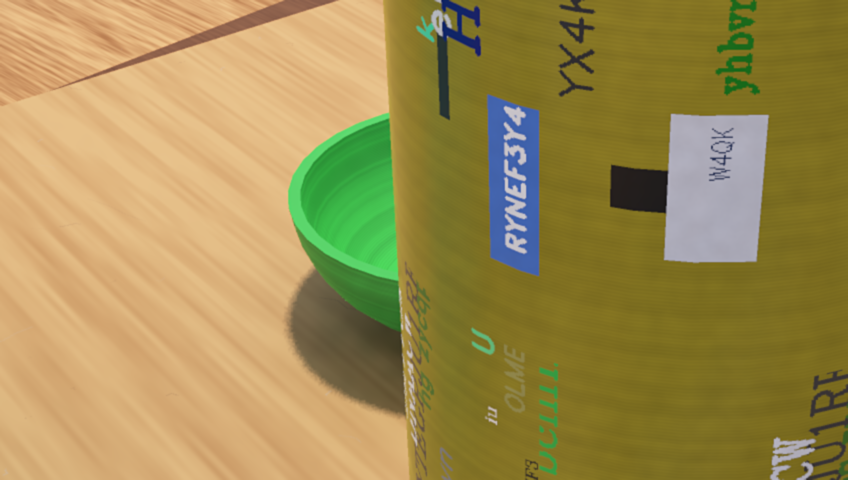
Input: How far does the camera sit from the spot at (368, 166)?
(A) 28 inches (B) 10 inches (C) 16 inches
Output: C
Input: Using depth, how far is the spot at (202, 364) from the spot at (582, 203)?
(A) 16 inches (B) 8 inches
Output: B
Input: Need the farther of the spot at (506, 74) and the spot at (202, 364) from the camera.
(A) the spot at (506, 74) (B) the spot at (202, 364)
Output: B
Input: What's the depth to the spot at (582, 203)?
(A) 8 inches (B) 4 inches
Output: A
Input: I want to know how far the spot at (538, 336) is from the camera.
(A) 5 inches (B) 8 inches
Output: B
